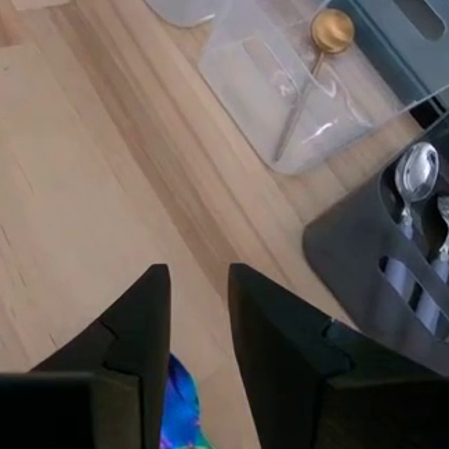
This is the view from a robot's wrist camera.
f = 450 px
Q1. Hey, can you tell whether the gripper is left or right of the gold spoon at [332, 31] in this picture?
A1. left

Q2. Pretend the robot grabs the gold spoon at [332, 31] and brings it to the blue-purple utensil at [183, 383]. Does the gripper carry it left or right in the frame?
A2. left

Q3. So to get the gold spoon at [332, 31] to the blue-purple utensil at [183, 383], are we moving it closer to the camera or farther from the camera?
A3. closer

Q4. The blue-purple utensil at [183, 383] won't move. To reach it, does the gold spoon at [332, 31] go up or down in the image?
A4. down

